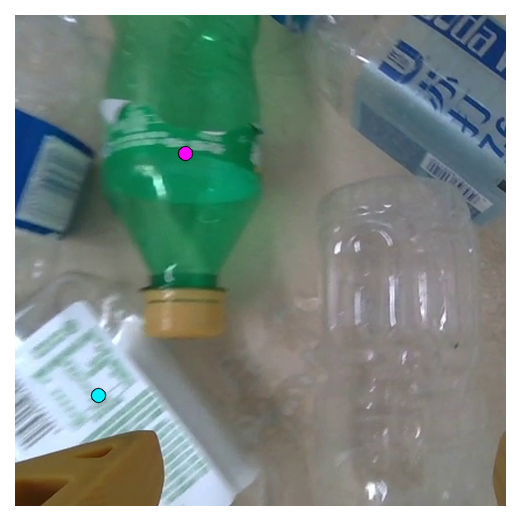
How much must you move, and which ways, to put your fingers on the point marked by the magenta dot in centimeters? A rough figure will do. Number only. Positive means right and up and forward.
-5, +4, +9
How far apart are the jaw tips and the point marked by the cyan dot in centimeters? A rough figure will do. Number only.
11
